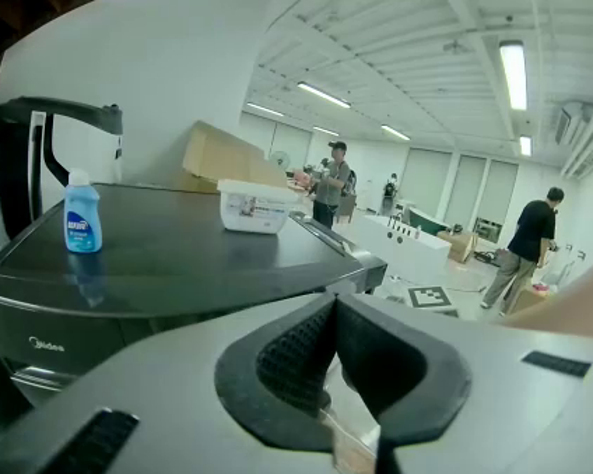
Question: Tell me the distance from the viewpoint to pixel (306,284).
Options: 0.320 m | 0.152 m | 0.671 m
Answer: 0.320 m

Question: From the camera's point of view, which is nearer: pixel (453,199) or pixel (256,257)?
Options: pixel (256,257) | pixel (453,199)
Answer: pixel (256,257)

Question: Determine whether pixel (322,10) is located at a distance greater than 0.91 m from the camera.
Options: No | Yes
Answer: Yes

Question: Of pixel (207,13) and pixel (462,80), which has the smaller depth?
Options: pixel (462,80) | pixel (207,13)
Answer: pixel (207,13)

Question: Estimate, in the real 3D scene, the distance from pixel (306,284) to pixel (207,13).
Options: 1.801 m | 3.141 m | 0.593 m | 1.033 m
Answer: 1.801 m

